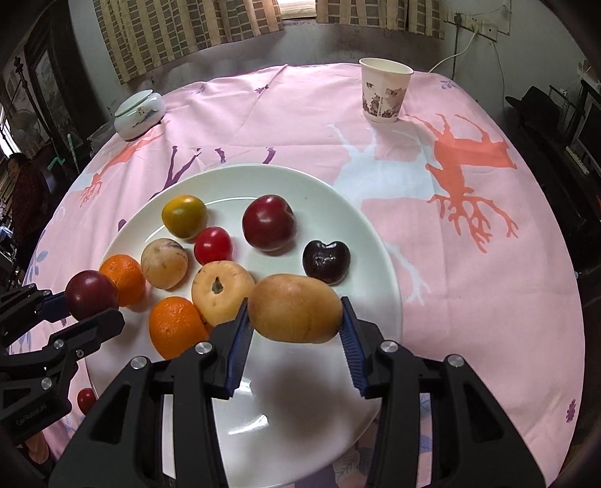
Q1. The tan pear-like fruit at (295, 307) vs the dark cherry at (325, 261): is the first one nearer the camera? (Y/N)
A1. Y.

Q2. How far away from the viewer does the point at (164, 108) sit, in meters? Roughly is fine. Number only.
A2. 0.41

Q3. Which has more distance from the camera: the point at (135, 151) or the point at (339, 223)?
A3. point at (135, 151)

